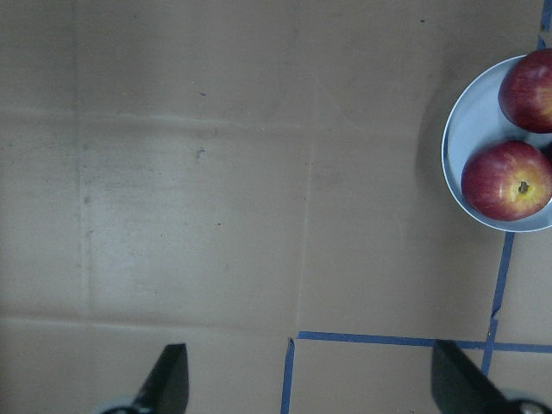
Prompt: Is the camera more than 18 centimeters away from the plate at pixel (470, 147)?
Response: Yes

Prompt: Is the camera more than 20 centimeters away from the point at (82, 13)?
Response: Yes

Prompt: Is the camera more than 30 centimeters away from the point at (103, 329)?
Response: Yes

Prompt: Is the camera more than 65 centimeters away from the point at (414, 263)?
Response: No

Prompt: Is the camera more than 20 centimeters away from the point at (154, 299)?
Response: Yes

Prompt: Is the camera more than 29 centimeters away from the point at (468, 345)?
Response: Yes

